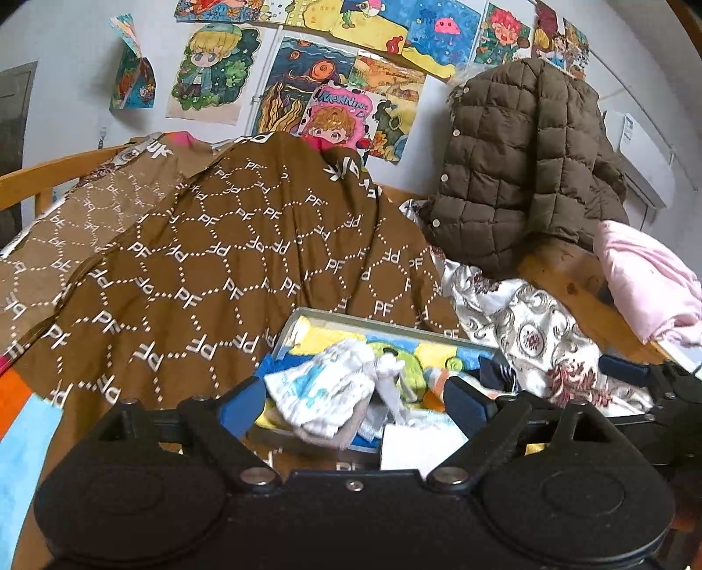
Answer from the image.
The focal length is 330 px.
Give me the range from the camera to the brown PF-print quilt at (228, 272). [centimeters]
44.2
Tell me the distance from the viewpoint to the spot at pixel (435, 159). [centimeters]
112.9
the spot at pixel (247, 184) or the spot at pixel (331, 475) nearer to camera
spot at pixel (331, 475)
Checking: how far is the spot at pixel (345, 154) from my camera right now in centimeters?
73.0
What is the depth value of the spot at pixel (137, 81) in centimeters?
70.5
How far into the scene is the spot at pixel (600, 333), counting from the camera in centimeters?
51.8
Tell me if the spot at pixel (342, 407) is nearer to the camera than 20 centimeters. Yes or no?
no
Work out how far the brown PF-print quilt at (228, 272) is from the spot at pixel (342, 407). [centimeters]
26.1
